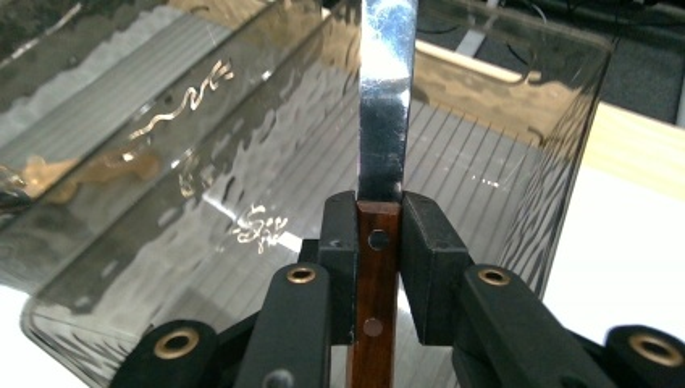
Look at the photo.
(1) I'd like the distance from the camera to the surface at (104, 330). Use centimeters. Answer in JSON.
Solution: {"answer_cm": 15.6}
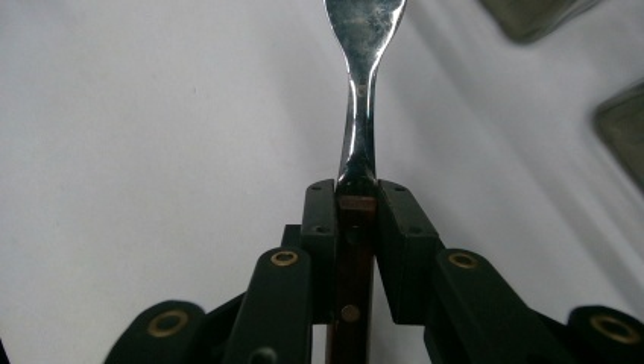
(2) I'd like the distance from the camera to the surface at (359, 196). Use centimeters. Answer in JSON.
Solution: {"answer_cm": 8.8}
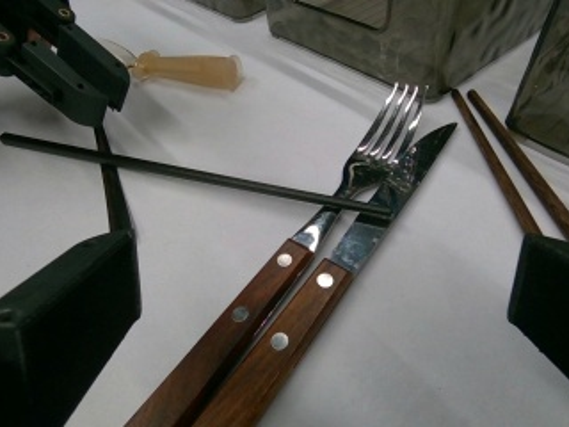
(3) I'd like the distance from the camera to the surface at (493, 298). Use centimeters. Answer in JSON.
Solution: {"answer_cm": 13.8}
